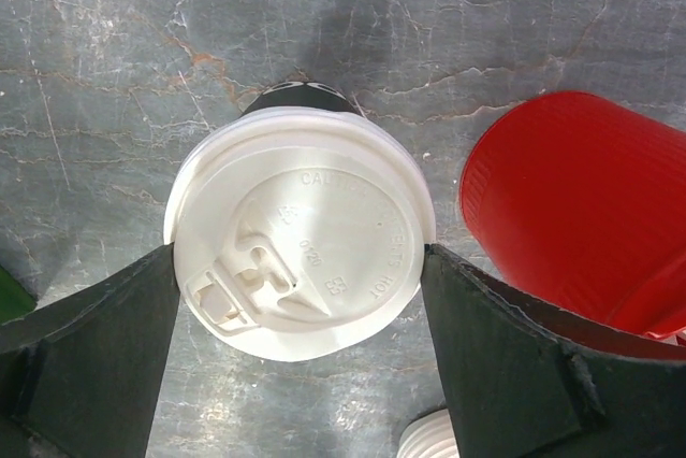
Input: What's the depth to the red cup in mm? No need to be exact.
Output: 167
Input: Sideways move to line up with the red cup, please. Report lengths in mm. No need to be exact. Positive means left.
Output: -113
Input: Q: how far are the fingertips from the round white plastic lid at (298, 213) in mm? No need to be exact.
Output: 16
